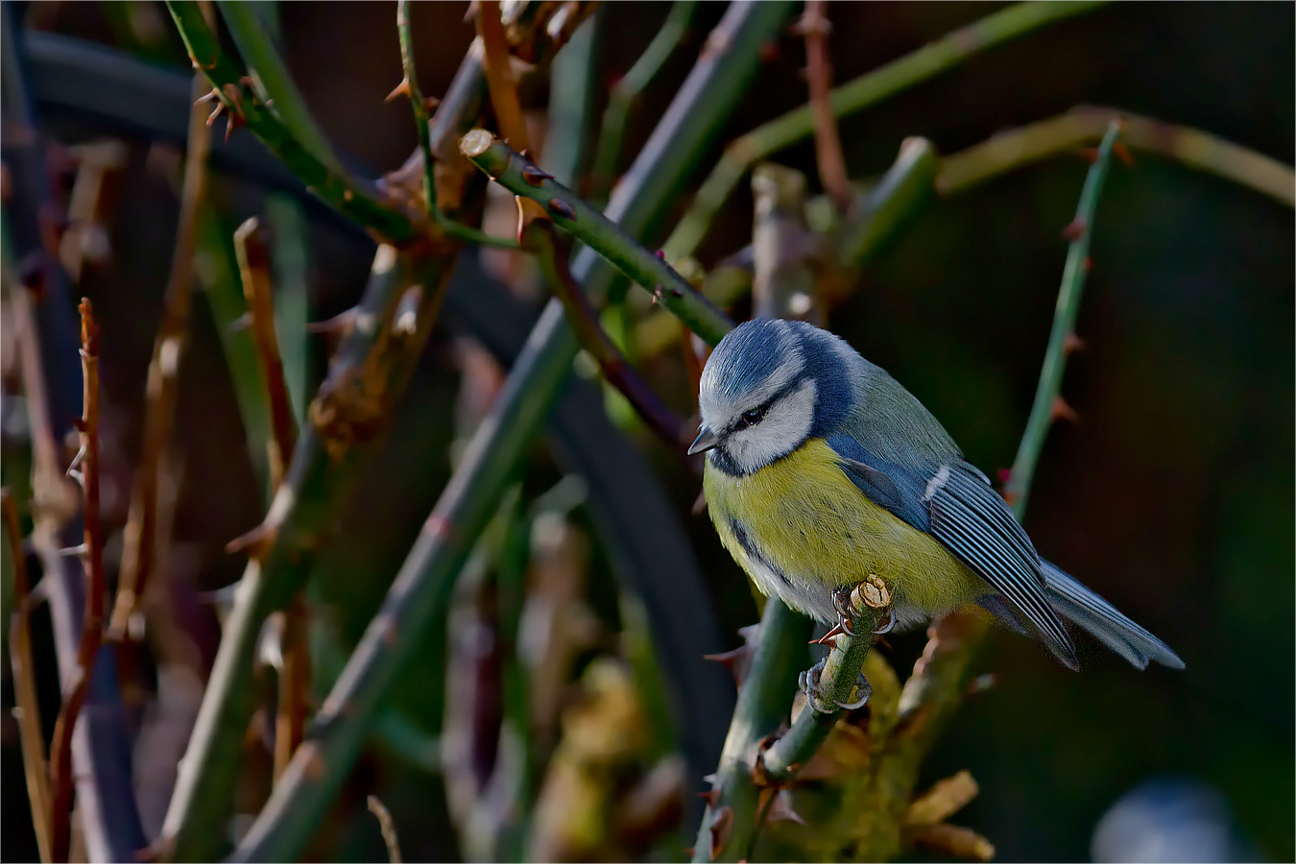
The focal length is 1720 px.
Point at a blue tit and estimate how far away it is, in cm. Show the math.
Location: (873, 497)
Opposite edges: (702, 381), (1180, 664)
Span in pixels = sqrt((1180 - 702)**2 + (664 - 381)**2) = 555 px
Real span ~ 11.2 cm
Depth = focal length * real span / span in pixels = 1720 * 11.2 / 555 = 34.7 cm
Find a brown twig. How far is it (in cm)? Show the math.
Location: (162, 377)
Opposite edges: (123, 637), (204, 82)
Span in pixels = sqrt((204 - 123)**2 + (637 - 82)**2) = 561 px
Real span ~ 12.2 cm
Depth = focal length * real span / span in pixels = 1720 * 12.2 / 561 = 37.4 cm
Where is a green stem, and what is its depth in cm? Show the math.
Location: (1059, 330)
Opposite edges: (1017, 514), (1114, 121)
Span in pixels = sqrt((1114 - 1017)**2 + (514 - 121)**2) = 405 px
Real span ~ 8.2 cm
Depth = focal length * real span / span in pixels = 1720 * 8.2 / 405 = 34.8 cm
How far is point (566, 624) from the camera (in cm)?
47.7
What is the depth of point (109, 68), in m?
0.385
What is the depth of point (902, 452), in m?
0.350
